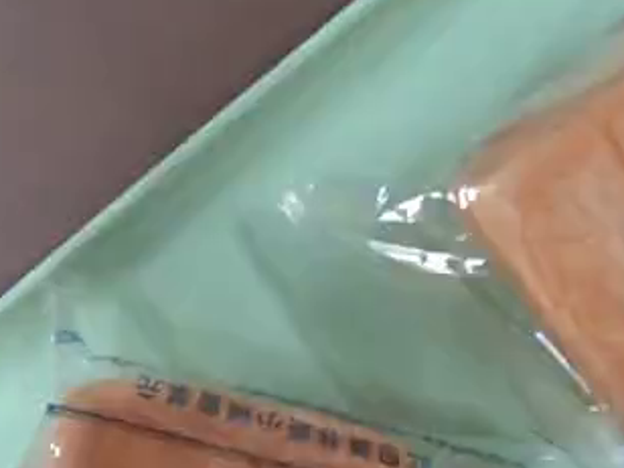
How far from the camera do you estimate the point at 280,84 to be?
181 mm

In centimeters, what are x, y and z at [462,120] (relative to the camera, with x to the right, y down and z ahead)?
(3.3, -2.5, 17.9)

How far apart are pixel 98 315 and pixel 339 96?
7.7cm

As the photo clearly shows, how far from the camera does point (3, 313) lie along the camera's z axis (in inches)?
7.46

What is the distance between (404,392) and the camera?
0.186 meters

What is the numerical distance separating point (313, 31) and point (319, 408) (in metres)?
0.087

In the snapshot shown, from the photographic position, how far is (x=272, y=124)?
0.182 metres

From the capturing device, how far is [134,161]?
0.612ft

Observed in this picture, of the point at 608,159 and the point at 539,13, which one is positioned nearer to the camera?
the point at 608,159

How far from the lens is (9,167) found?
189mm

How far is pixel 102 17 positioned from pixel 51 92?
0.021 m

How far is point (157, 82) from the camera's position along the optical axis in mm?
185

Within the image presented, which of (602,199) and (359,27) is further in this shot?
(359,27)

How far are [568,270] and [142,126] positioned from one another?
0.335ft

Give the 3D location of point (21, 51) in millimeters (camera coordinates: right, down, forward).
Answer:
(-68, -43, 187)

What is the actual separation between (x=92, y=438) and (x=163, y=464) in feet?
0.045

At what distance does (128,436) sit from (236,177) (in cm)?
7.0

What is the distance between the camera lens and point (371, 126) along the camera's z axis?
181 millimetres

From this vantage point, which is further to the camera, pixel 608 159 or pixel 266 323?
pixel 266 323

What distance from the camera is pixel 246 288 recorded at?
0.612ft

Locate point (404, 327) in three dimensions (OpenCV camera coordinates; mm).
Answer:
(21, 22, 185)
